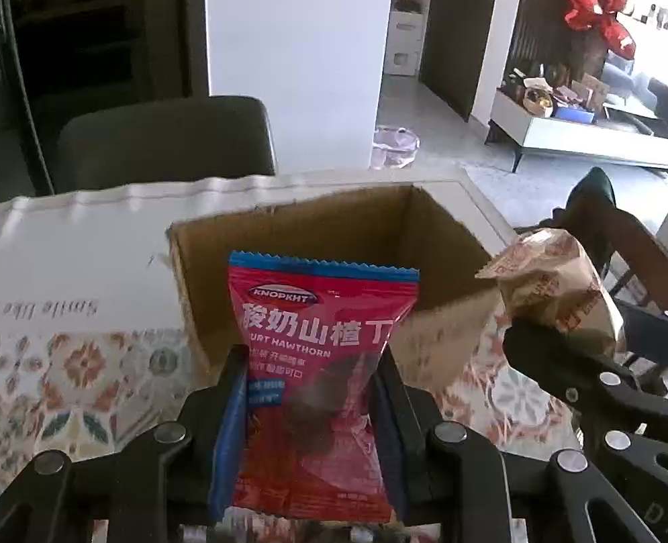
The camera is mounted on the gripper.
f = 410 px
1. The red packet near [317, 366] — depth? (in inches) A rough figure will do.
4 in
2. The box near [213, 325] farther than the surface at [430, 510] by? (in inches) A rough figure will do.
13 in
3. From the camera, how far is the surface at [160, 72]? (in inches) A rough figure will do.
51 in
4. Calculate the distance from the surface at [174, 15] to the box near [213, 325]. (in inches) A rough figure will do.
48 in
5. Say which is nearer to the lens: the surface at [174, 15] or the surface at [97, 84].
The surface at [174, 15]
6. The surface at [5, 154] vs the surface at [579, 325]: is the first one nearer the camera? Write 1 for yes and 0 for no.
0
